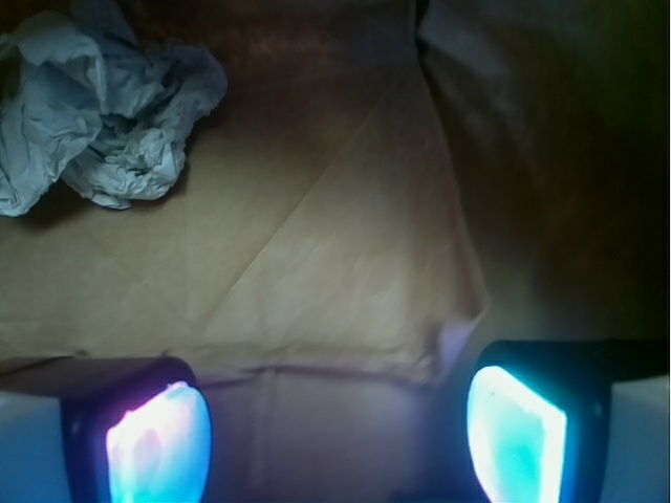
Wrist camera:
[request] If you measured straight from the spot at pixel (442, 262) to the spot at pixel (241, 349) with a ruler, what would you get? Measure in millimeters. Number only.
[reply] 56
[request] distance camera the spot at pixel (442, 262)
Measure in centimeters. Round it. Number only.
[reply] 9
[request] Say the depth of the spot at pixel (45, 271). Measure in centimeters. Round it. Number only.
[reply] 10
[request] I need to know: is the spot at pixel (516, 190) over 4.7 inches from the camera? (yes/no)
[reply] no
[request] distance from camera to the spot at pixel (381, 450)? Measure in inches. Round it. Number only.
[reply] 3
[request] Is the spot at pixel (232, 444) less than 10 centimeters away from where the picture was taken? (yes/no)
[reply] yes
